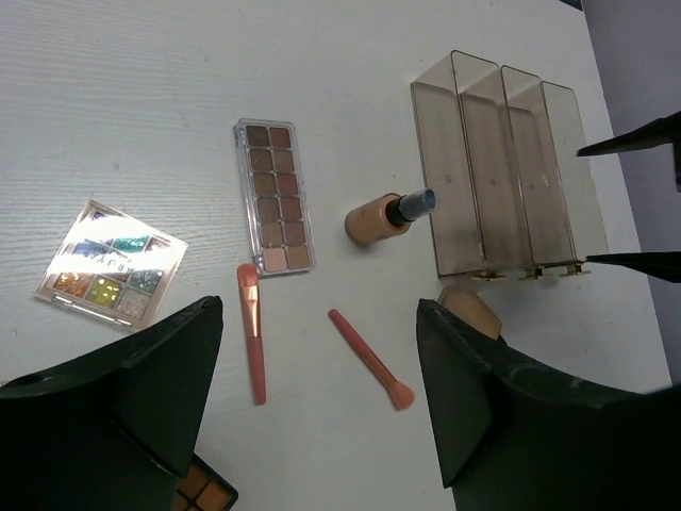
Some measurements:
If the brown eyeshadow palette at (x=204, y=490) shifted slightly left in the frame, would the horizontal distance between the brown eyeshadow palette and the tan bottle at (x=386, y=217) shrink?
No.
Suppose the picture were reflected as in a mirror. Where would the gripper sit relative to the brown eyeshadow palette, right or left?
Left.
